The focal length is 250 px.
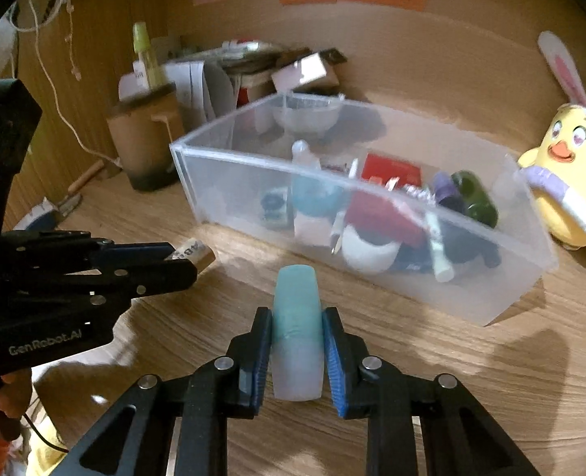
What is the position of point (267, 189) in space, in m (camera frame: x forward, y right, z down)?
(0.153, -0.016, -0.030)

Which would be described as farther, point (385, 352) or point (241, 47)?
point (241, 47)

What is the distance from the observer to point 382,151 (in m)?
0.250

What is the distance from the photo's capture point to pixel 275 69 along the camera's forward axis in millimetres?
300

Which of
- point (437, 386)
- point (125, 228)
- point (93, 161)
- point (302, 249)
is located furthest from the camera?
point (93, 161)

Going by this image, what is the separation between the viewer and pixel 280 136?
283mm

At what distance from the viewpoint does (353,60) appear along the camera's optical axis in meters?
0.294

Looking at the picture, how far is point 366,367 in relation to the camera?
0.072 metres

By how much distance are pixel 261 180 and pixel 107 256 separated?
0.353 feet

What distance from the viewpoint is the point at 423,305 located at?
0.149 m

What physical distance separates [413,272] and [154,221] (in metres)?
0.235

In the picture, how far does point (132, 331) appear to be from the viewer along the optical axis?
0.142m

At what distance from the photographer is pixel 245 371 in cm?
7.3

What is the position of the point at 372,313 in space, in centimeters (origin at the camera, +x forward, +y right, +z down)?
(14.9, 5.1, 4.7)

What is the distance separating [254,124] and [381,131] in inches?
5.12

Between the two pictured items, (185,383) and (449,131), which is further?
(449,131)

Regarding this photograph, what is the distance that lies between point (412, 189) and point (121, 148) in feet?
0.977

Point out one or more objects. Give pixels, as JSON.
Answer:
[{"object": "clear bin", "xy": [482, 284]}]
